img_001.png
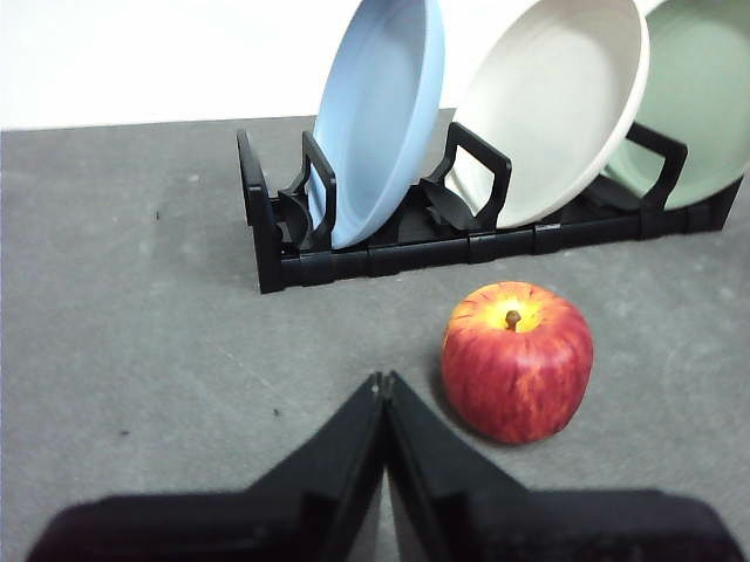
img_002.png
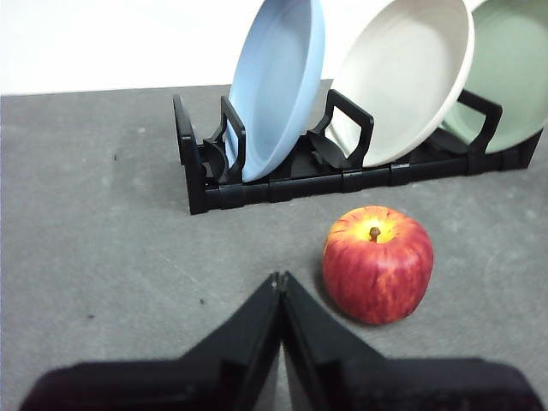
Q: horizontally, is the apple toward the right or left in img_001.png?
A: Right
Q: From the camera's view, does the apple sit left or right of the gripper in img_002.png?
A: Right
